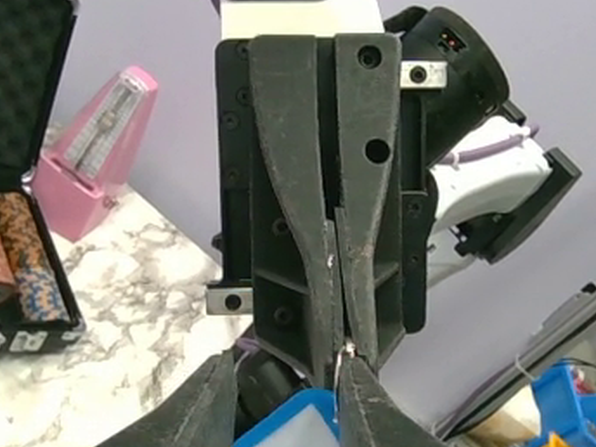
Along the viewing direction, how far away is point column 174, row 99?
Approximately 0.948 metres
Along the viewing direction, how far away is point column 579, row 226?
Approximately 0.835 metres
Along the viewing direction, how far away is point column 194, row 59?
Approximately 0.924 metres
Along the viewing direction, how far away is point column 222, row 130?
Approximately 0.233 metres
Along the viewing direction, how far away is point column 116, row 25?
Approximately 0.943 metres
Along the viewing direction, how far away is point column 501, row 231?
Approximately 0.572 metres
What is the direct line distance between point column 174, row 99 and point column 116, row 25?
Approximately 0.123 metres
